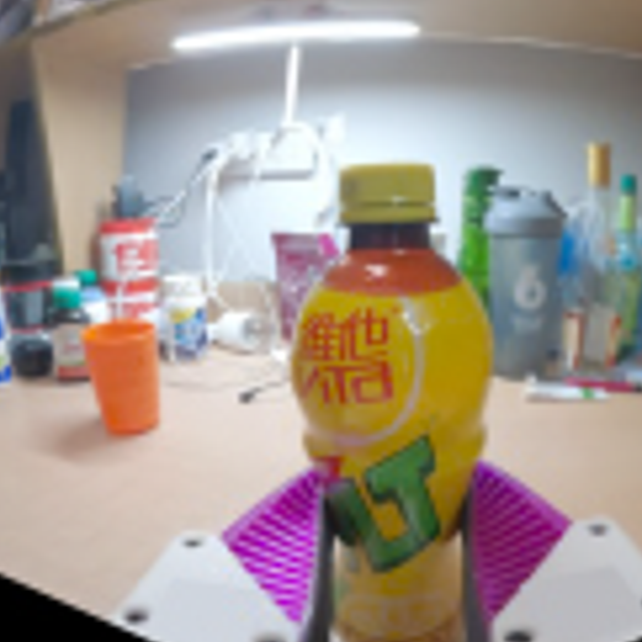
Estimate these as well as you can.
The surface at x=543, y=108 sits 67.5 cm from the camera.
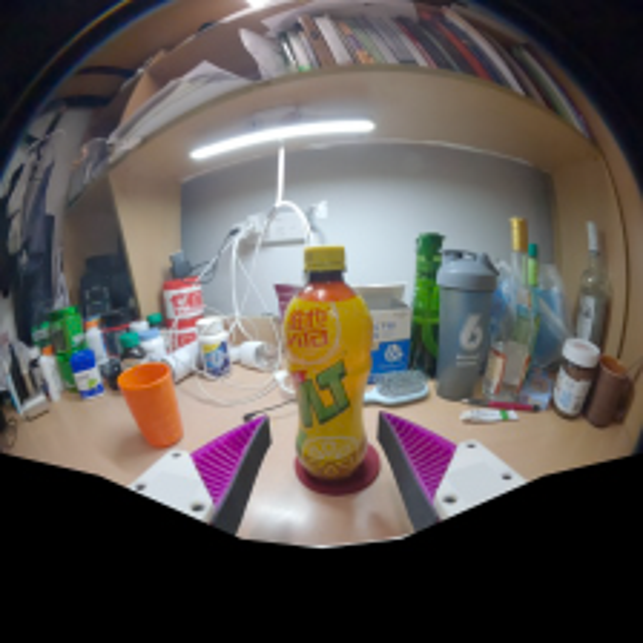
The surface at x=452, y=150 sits 46.9 cm from the camera.
